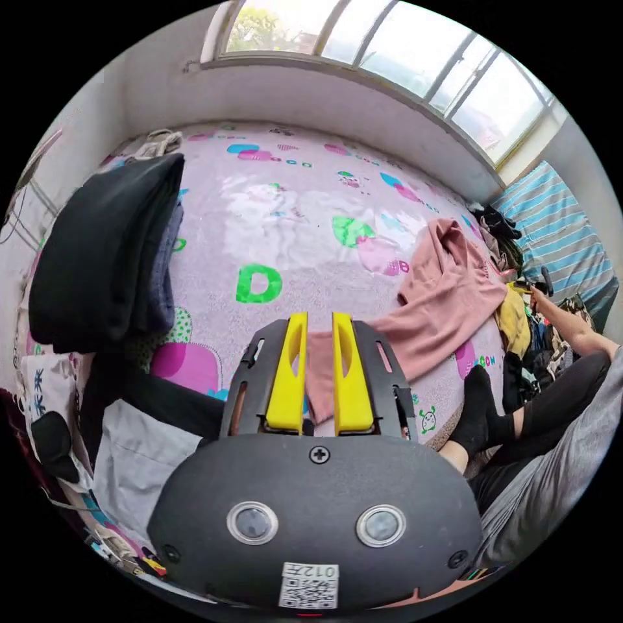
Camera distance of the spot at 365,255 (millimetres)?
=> 465 mm
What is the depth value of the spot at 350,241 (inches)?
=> 18.5 in
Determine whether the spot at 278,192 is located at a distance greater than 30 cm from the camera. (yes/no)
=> Yes
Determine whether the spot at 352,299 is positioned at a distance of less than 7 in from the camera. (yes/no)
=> No
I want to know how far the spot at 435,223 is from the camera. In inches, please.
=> 24.6 in
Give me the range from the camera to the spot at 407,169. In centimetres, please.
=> 93.9 cm
